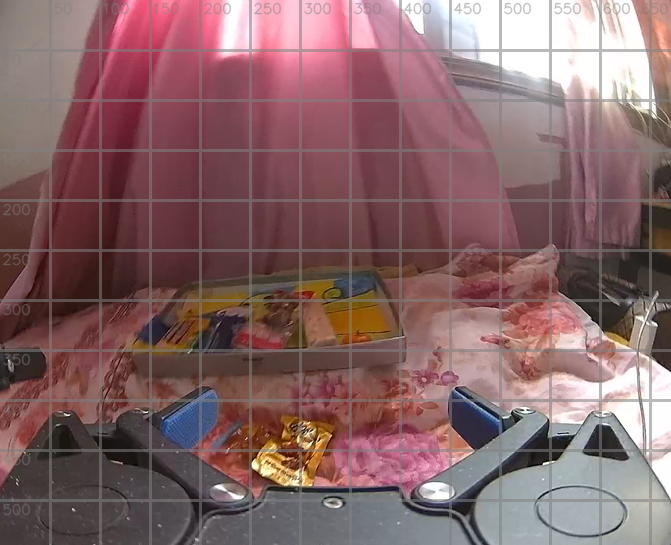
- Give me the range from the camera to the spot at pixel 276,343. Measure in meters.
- Roughly 0.421 m
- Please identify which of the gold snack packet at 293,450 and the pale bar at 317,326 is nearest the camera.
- The gold snack packet
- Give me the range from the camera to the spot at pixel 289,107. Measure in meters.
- Roughly 0.691 m
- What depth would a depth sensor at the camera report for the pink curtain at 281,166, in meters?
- Roughly 0.735 m
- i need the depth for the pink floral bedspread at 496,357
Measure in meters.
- Roughly 0.418 m
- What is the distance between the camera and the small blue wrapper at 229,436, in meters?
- Roughly 0.348 m
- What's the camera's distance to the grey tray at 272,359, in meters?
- Roughly 0.403 m
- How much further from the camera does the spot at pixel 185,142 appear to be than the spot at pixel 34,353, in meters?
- Roughly 0.544 m
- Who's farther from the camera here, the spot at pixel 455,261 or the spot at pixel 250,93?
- The spot at pixel 250,93
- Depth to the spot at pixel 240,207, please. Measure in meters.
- Roughly 0.779 m
